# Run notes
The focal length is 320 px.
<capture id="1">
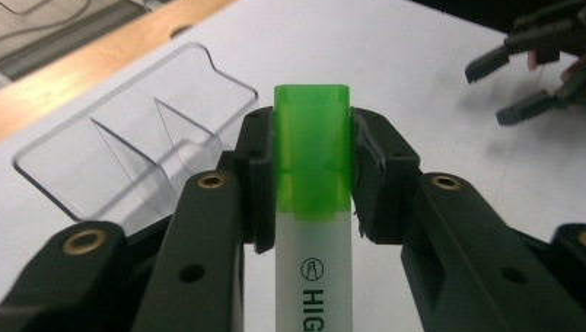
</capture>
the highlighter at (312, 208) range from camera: 3.7 inches.
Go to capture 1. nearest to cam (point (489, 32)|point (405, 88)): Point (405, 88).
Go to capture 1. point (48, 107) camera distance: 13.1 inches.
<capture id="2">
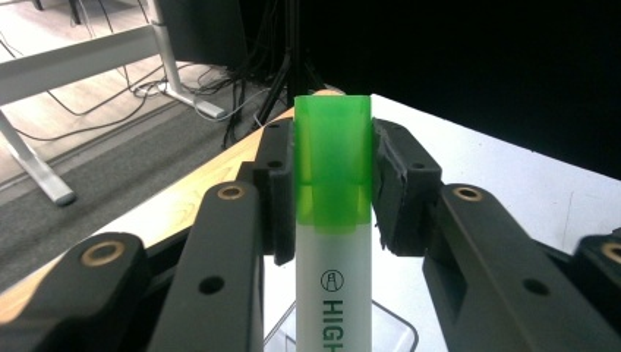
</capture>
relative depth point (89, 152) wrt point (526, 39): 22.6 inches.
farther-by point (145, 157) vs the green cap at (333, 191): 54.1 inches.
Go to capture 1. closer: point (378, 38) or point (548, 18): Point (548, 18).
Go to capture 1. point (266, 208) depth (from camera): 3.3 inches.
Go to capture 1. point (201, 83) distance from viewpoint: 9.2 inches.
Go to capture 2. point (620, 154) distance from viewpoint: 35.0 inches.
